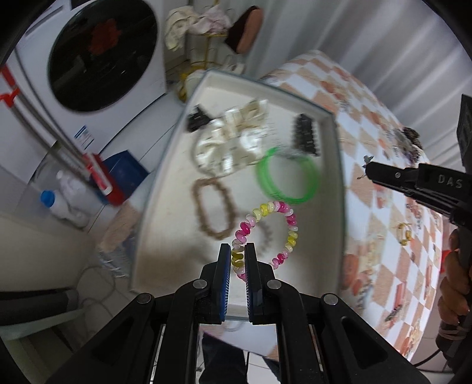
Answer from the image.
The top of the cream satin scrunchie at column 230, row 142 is 57 millimeters above the table.
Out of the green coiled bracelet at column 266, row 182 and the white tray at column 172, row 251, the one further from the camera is the green coiled bracelet.
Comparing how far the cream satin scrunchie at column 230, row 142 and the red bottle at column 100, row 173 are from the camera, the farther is the red bottle.
